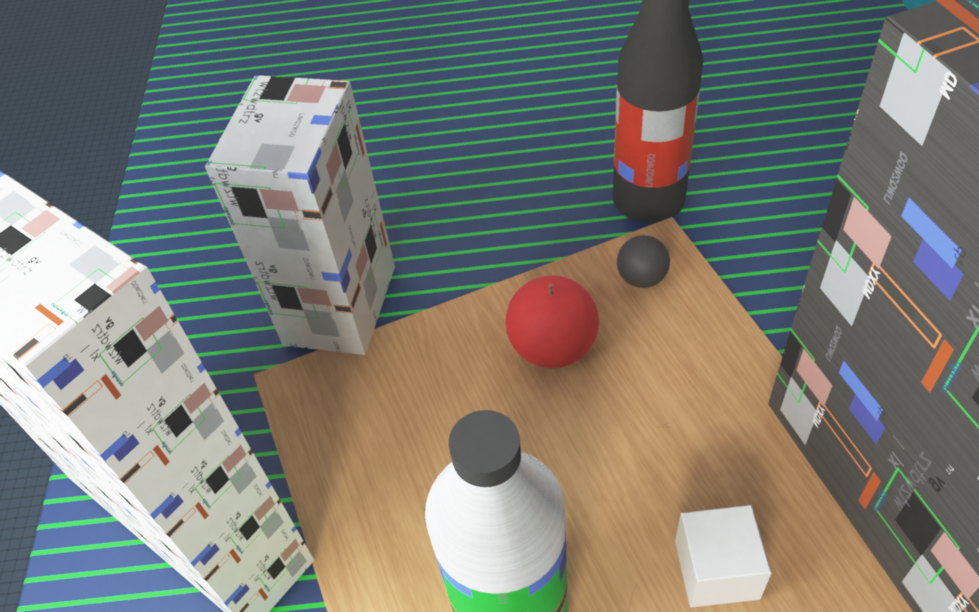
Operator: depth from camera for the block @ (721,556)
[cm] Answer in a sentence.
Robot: Along the camera's viewing axis, the block @ (721,556) is 51.4 cm out.
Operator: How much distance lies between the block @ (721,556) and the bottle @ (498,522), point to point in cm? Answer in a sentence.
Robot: Measured point to point, the block @ (721,556) and the bottle @ (498,522) are 18.0 cm apart.
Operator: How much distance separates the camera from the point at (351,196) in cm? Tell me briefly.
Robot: The point at (351,196) is at a depth of 60.7 cm.
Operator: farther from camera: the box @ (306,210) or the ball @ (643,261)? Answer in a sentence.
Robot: Given the box @ (306,210) and the ball @ (643,261), the farther one from the lens is the ball.
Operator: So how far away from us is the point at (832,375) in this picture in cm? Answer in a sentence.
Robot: The point at (832,375) appears at a camera distance of 52.4 cm.
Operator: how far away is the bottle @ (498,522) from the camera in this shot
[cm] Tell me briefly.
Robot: Measured from the camera, the bottle @ (498,522) is 39.6 cm away.
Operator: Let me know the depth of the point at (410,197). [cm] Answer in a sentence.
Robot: Measured from the camera, the point at (410,197) is 77.6 cm away.
